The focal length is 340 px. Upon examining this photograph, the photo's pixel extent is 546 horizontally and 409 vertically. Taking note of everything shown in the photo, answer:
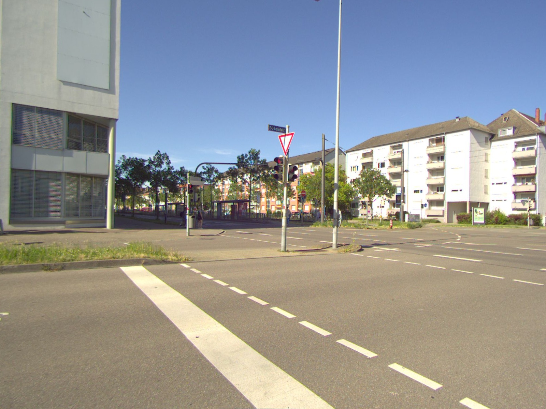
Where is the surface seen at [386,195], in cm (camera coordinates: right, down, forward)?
(2249, -163, 6679)

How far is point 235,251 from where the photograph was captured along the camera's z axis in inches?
426

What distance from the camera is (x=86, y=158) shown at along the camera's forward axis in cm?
2052

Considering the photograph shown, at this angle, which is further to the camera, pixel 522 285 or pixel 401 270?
pixel 401 270

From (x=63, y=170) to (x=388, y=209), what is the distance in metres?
56.8

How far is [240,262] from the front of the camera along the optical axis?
8.51 metres

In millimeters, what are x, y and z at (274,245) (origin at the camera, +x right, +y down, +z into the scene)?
(60, 1541, 12976)

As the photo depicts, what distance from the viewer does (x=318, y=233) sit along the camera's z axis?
65.0 feet

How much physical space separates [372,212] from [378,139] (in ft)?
49.2

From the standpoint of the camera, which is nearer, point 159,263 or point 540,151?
point 159,263

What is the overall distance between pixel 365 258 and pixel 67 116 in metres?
22.2

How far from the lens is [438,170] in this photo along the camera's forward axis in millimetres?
60120

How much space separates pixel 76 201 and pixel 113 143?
4.21 meters

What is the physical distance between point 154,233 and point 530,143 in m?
61.2

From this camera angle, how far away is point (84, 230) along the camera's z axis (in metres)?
17.7

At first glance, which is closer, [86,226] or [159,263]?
[159,263]

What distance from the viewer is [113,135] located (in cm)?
2141

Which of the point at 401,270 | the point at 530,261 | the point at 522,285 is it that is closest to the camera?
the point at 522,285

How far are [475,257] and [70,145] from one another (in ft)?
71.1

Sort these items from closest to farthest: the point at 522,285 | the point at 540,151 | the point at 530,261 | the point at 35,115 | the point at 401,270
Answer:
1. the point at 522,285
2. the point at 401,270
3. the point at 530,261
4. the point at 35,115
5. the point at 540,151

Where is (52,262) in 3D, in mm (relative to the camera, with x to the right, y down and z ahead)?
(-4679, 1188, 7060)

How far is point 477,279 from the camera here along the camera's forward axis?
7256mm

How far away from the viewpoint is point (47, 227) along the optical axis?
729 inches
